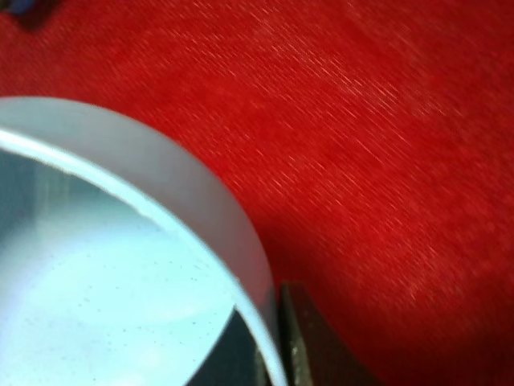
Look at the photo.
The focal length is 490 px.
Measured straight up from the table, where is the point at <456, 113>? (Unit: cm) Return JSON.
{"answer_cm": 0.0}

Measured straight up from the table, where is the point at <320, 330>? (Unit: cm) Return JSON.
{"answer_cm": 14.3}

